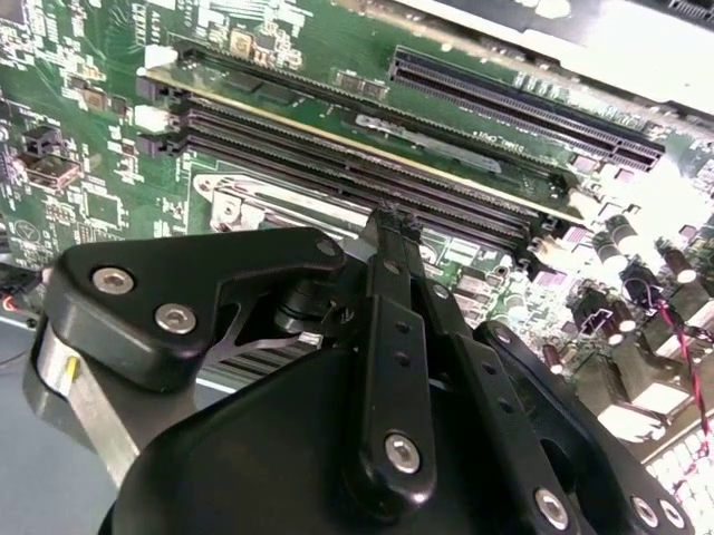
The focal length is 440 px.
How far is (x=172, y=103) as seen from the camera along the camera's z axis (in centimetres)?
14.9

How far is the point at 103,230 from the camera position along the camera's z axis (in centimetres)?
20.2

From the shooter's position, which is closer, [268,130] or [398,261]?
[398,261]

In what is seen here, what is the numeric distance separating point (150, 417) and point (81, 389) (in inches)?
0.55

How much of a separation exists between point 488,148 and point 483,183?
0.027m

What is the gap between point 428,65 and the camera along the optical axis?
132 mm

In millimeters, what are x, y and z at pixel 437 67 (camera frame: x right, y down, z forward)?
(25, -60, 133)

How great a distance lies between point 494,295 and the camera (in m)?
0.190

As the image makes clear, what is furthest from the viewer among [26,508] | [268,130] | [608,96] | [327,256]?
[26,508]

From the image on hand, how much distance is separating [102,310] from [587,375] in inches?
7.98

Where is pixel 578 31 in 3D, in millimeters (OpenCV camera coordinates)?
(36, -37, 70)

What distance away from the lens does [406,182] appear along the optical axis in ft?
0.527

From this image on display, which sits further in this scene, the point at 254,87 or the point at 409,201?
the point at 409,201

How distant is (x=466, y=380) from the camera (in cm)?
8.7

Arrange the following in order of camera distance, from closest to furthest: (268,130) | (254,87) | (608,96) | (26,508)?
(608,96) → (254,87) → (268,130) → (26,508)

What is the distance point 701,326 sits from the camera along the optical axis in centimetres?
16.4

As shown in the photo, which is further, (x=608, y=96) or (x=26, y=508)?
(x=26, y=508)

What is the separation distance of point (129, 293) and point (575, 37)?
8.3cm

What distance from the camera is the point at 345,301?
0.111 metres

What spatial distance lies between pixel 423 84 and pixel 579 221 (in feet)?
0.203

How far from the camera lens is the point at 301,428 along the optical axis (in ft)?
0.222

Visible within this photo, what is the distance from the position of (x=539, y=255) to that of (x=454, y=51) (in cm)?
7.7

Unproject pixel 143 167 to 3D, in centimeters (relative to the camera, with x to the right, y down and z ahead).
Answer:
(-8.6, -4.0, 17.9)
